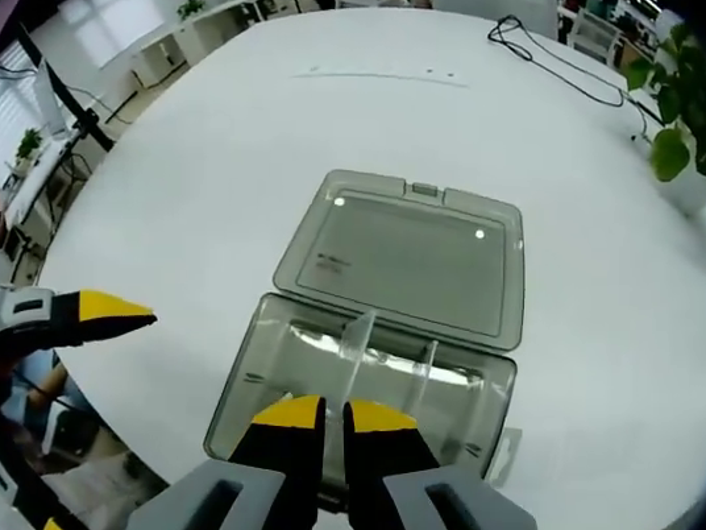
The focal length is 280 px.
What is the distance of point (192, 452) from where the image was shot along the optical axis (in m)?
0.161

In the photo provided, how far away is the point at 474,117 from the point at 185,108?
0.521 m

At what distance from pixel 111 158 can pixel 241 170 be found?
44.3 cm

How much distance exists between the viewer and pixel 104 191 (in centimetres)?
35.3

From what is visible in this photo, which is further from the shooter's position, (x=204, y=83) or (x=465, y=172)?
(x=204, y=83)

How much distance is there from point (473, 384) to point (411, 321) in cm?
6.6

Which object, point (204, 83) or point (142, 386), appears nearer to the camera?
point (142, 386)

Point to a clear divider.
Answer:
[356,331]

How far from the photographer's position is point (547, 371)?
16.2 cm

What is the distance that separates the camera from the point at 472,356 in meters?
0.150

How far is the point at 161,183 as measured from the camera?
12.39 inches

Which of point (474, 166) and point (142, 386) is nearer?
point (142, 386)

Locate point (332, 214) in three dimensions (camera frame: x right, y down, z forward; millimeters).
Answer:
(-16, -39, 213)

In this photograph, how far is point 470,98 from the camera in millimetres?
311

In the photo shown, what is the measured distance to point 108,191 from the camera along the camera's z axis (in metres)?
0.347

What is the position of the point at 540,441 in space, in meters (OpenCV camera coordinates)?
(0.141, 0.125, 0.139)

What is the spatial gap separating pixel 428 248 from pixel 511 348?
9.1cm

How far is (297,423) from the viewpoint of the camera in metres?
0.083
